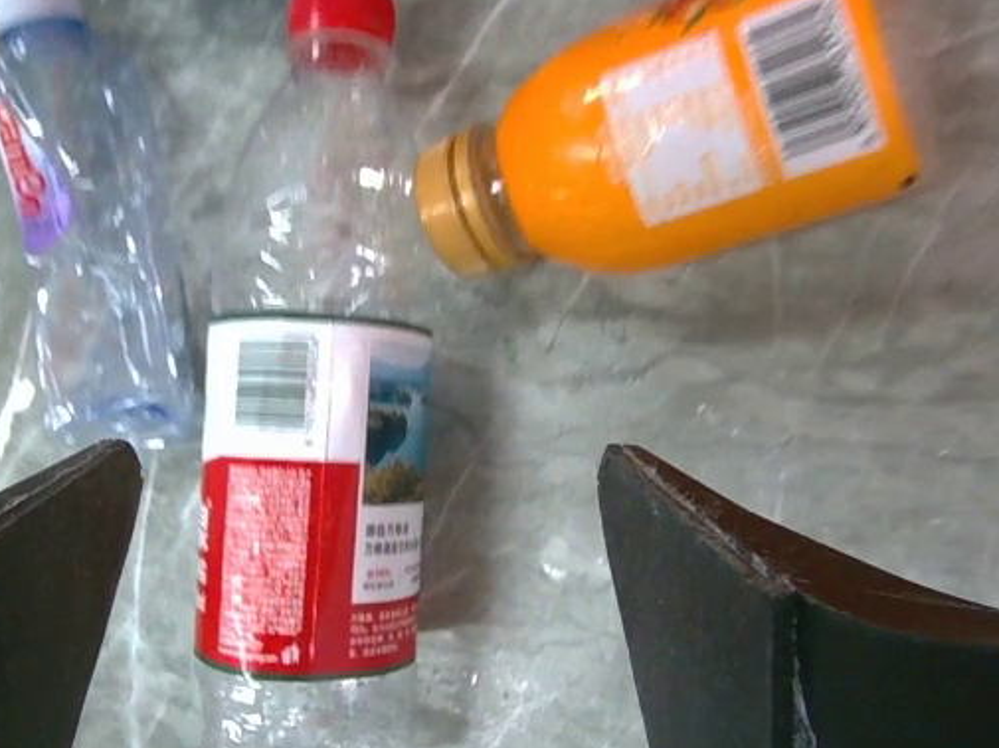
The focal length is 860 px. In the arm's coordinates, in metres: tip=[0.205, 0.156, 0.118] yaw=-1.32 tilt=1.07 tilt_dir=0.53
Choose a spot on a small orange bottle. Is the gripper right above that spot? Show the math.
Small orange bottle: pixel (709, 129)
Where the gripper would land: (556, 464)
Error right in the picture ≈ 0.052 m
Error up in the picture ≈ 0.070 m
Picture right, in the arm's axes = (cos(yaw), sin(yaw)) = (cos(-1.32), sin(-1.32)) = (0.248, -0.969)
Picture up, in the arm's axes = (-sin(yaw), cos(yaw)) = (0.969, 0.248)
Move = error right · picture right + error up · picture up = 0.052 · (0.248, -0.969) + 0.070 · (0.969, 0.248) = (0.081, -0.033) m
New position = tip + move = (0.205, 0.156) + (0.081, -0.033) = (0.286, 0.123) m
Distance to move = √(0.081² + (-0.033)²) = 0.087 m
Lined up (within 0.02 m)? 0.087 ≥ 0.02, so no
